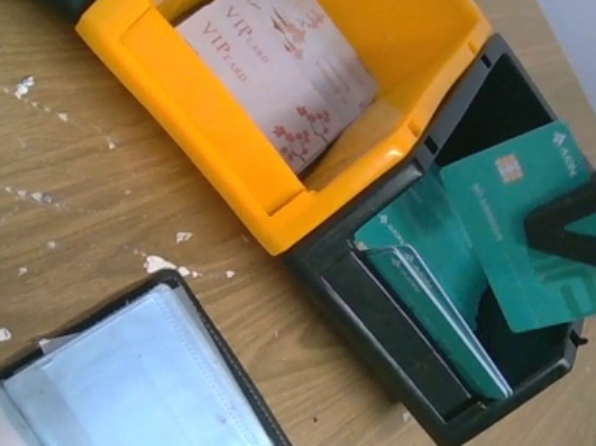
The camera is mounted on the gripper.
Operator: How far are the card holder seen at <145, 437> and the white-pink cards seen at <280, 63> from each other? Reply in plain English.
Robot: Close to 19.3 centimetres.
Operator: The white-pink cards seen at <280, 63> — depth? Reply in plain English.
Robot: Estimated at 31.4 centimetres.
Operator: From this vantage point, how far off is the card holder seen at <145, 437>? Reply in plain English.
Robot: 20.6 centimetres.
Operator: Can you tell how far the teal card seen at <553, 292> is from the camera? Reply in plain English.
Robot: 26.8 centimetres from the camera.
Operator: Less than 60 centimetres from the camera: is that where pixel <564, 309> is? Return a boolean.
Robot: True
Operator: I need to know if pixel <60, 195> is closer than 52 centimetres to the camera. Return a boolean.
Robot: True
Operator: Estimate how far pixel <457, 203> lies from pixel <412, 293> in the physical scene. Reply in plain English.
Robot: About 4.7 centimetres apart.
